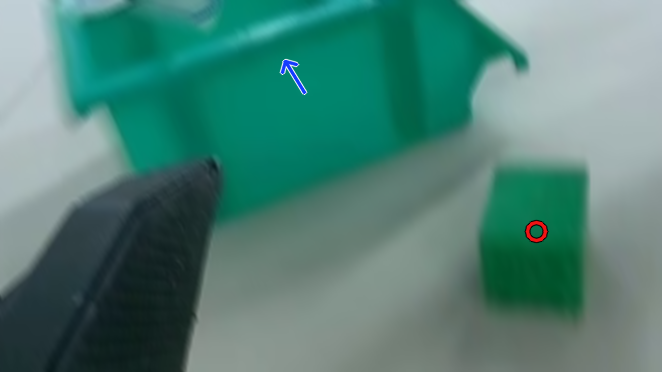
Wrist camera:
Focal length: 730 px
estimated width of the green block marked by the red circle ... 32 mm
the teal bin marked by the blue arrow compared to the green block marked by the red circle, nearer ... The green block
